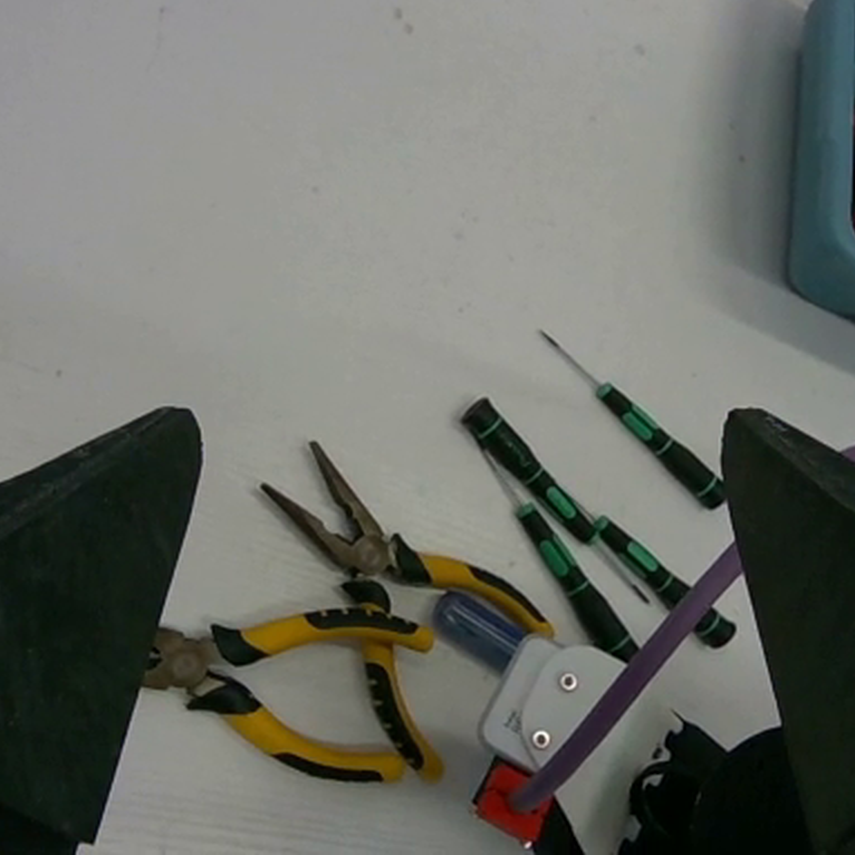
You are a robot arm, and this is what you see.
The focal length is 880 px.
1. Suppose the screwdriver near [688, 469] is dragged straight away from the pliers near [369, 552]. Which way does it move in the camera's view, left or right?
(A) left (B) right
(B)
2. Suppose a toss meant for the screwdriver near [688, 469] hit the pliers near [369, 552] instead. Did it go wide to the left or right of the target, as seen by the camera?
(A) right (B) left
(B)
